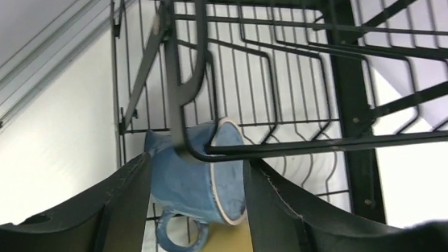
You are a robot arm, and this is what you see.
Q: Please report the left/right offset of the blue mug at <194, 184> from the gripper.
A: 0.001 m left
